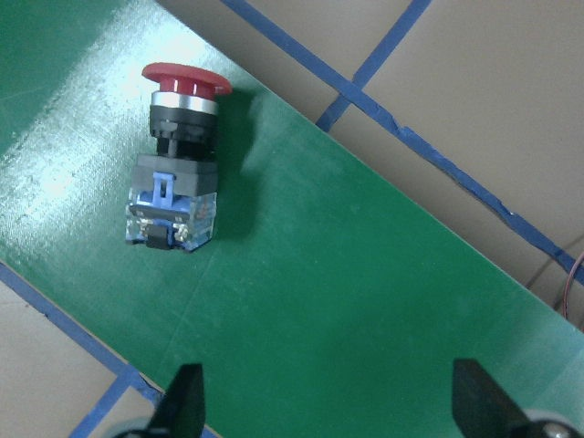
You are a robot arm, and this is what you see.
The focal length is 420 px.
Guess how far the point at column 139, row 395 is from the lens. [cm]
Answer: 28.8
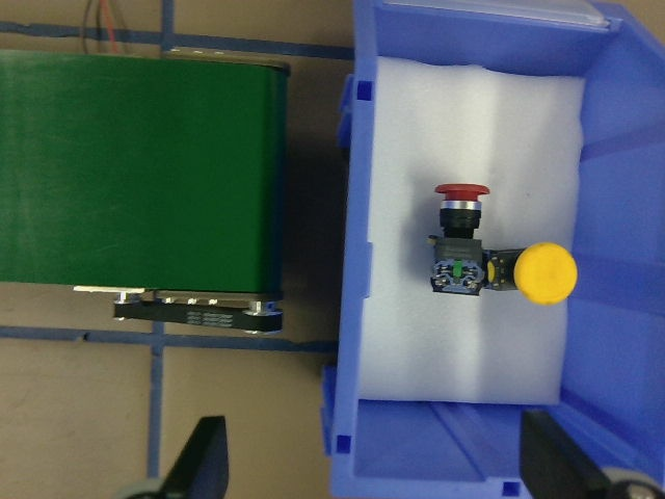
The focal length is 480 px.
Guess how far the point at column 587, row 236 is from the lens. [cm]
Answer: 35.7
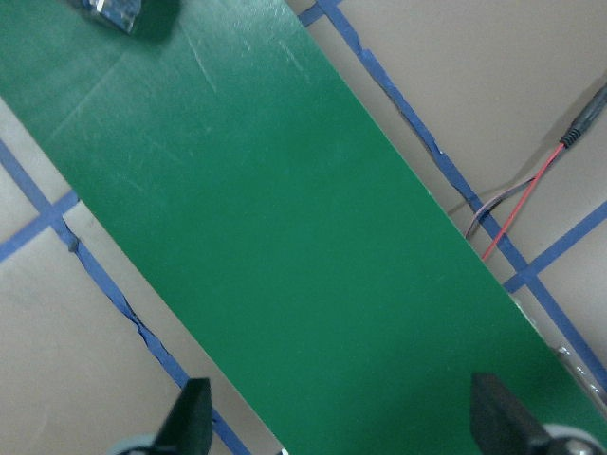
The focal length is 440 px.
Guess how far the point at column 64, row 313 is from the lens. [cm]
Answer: 30.7
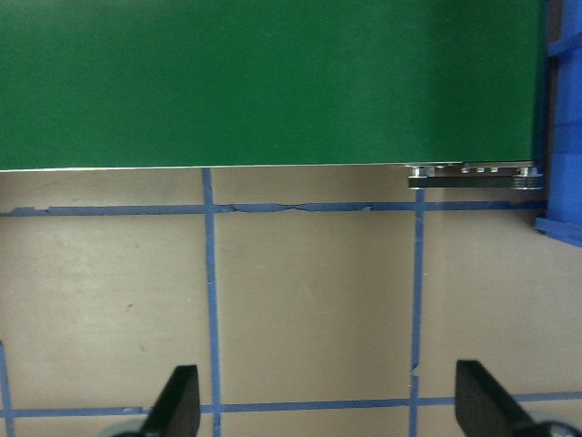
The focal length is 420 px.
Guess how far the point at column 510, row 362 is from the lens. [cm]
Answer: 51.6
